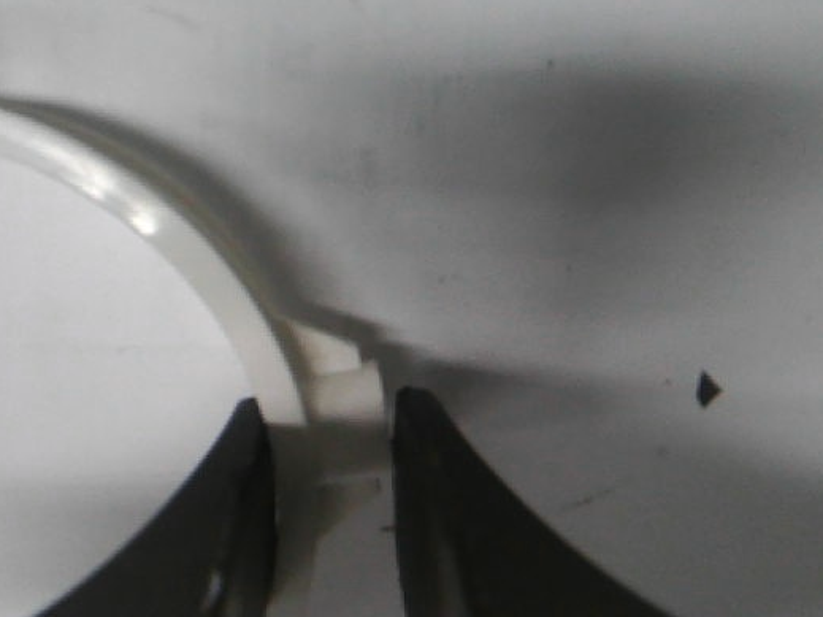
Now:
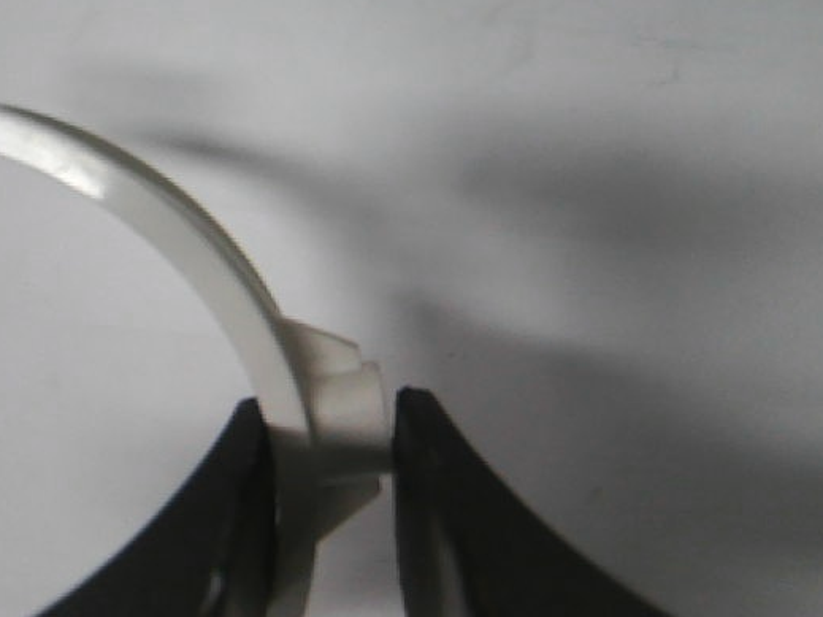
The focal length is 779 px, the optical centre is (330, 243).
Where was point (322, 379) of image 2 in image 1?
moved
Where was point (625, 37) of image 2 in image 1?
out of view
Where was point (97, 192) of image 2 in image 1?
moved
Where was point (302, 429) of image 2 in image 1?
moved
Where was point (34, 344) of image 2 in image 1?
out of view
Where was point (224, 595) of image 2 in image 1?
on the gripper
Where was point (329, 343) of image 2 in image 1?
moved
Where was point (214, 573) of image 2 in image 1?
on the gripper
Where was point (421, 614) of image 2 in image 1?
on the gripper
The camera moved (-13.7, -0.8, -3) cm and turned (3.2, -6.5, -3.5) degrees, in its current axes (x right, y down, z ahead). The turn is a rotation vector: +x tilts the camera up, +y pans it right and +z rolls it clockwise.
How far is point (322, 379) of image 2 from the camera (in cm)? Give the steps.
Same point in image 1: it moved, so can't triangulate
Depth by eye ≈ 11.0 cm
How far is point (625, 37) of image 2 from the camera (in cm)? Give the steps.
Same point in image 1: out of view, so can't triangulate
Depth by eye ≈ 17.0 cm
